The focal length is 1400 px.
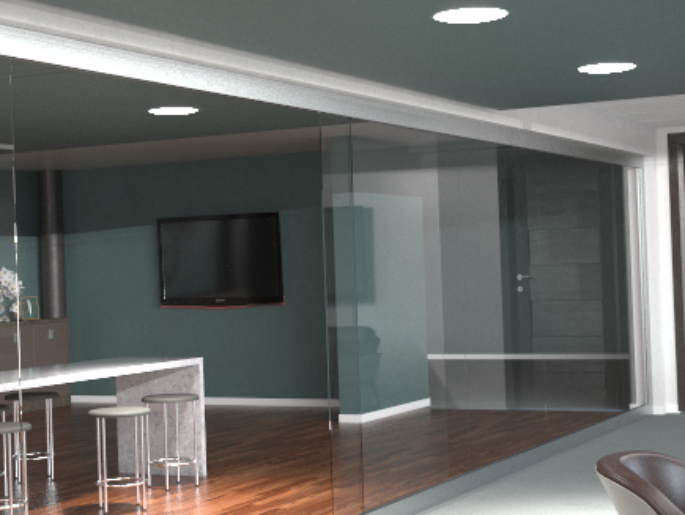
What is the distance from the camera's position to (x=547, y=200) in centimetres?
872

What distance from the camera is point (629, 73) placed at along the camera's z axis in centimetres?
631

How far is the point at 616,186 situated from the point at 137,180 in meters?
4.87

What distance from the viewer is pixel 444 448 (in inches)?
281

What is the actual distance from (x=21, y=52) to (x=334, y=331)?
90.3 inches

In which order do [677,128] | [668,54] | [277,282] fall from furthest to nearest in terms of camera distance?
[277,282] → [677,128] → [668,54]

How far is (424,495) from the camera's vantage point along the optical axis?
22.5ft

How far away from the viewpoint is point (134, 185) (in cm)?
1303

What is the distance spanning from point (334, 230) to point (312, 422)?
16.2 ft

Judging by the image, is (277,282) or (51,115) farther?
(277,282)

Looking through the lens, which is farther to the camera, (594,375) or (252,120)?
(594,375)

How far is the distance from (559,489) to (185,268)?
601 cm

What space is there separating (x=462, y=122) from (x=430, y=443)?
1728 millimetres

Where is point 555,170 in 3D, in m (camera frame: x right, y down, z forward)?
(1.35, -0.55, 8.87)

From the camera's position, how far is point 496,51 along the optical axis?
5.51m

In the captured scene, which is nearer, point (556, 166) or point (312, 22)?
point (312, 22)

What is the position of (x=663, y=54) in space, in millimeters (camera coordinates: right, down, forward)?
(1323, -837, 5760)

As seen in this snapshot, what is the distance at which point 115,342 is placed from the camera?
13.1m

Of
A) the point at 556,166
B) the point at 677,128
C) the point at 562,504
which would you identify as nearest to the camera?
the point at 562,504

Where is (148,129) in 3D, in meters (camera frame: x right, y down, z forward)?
(-1.12, -0.74, 8.05)

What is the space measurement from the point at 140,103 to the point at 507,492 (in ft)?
9.04

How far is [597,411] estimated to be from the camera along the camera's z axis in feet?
31.2

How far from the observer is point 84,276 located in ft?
43.7
